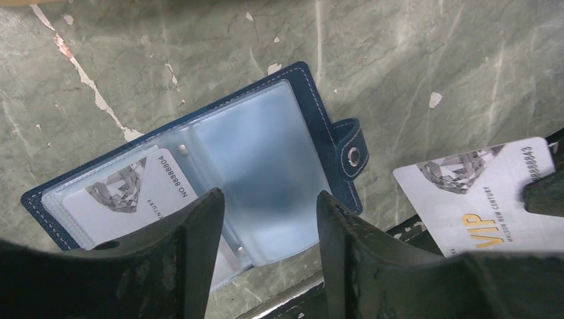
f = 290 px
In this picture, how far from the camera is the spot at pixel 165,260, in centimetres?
7.5 cm
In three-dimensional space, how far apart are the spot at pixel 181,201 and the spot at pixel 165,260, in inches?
3.1 in
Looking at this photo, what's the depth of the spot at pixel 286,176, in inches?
6.2 in
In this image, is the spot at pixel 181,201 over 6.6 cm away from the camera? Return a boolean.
true
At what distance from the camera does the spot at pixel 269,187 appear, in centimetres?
15.8 cm
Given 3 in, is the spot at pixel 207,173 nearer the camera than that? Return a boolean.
false
